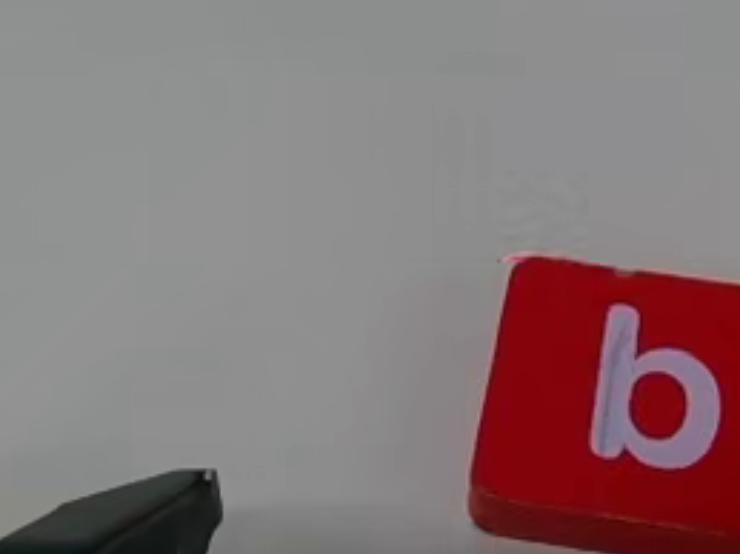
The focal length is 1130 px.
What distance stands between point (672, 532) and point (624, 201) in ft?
0.177

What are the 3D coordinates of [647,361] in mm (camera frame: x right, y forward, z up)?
(30, 120, -9)

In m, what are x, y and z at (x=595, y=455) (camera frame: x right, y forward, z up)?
(0.023, 0.114, -0.018)

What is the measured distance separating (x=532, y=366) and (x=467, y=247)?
31 mm

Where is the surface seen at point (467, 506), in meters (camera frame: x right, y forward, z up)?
(0.011, 0.125, -0.026)

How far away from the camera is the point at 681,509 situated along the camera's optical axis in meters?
0.110

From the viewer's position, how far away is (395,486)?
12.7cm

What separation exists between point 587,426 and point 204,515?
0.042 m

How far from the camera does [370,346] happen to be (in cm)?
14.0

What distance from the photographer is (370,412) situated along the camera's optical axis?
0.134 m

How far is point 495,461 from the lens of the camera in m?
0.114

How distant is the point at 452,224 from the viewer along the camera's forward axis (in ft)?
0.495

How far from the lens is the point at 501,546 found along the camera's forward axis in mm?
121

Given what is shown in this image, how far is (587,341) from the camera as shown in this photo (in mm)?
122

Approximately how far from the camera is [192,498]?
3.76 inches
